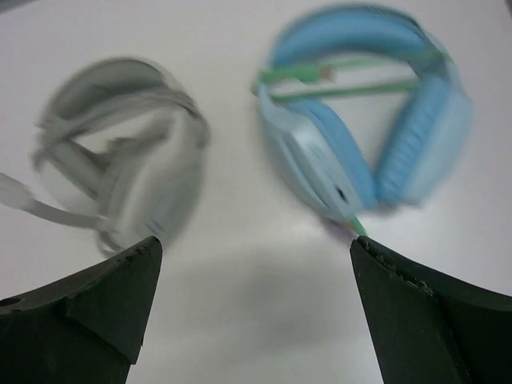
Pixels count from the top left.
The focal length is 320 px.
Q1. Which way, right or left in the camera's view, would the padded ear cup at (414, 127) move if kicked on the side turned toward the headphones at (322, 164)?
A1. right

Q2. After a horizontal flip of the picture, would the headphones sit further to the right or left than the padded ear cup?
A2. right

